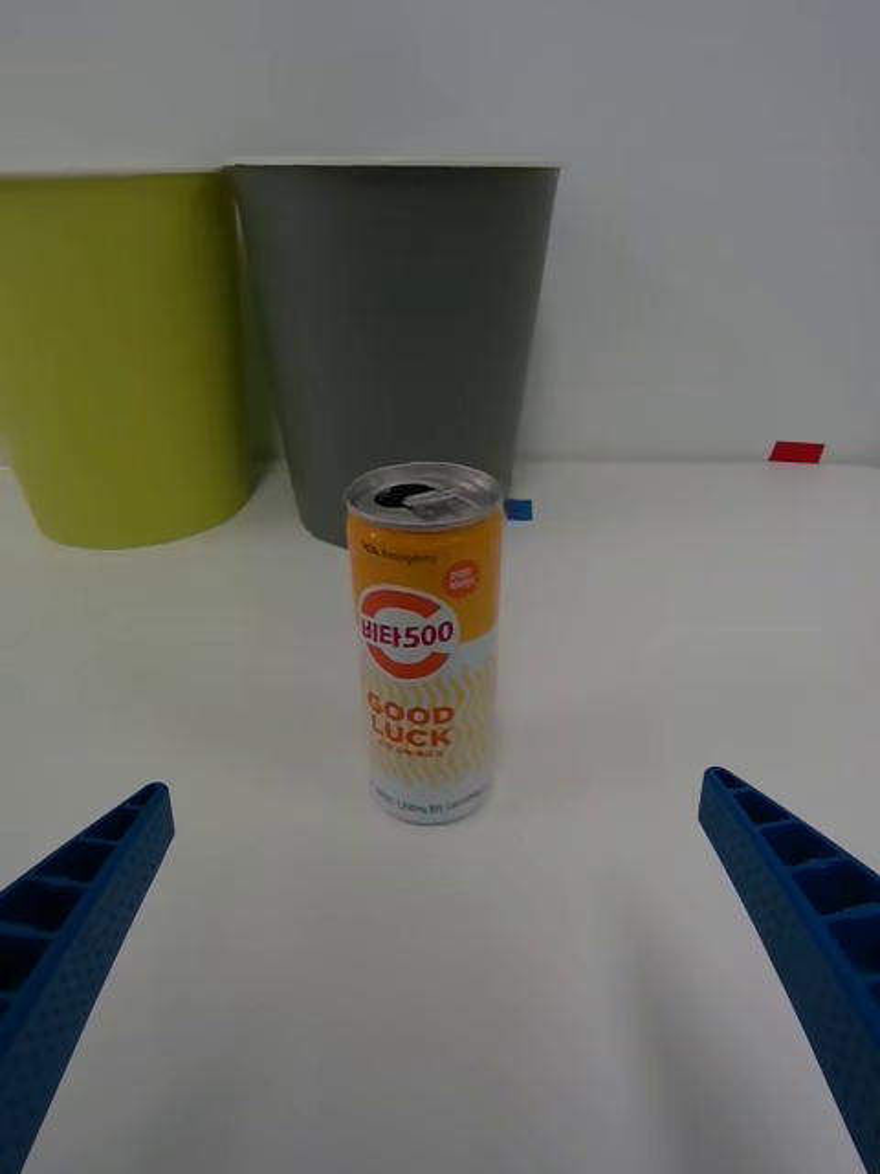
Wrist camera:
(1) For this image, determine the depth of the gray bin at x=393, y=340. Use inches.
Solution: roughly 15.9 in
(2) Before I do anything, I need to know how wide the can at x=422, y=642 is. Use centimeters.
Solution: roughly 4.6 cm
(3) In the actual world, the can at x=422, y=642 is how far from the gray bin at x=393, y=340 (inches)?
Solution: roughly 9.1 in
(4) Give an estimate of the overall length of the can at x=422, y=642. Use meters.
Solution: roughly 0.138 m
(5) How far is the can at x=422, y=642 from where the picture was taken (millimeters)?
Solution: roughly 237 mm
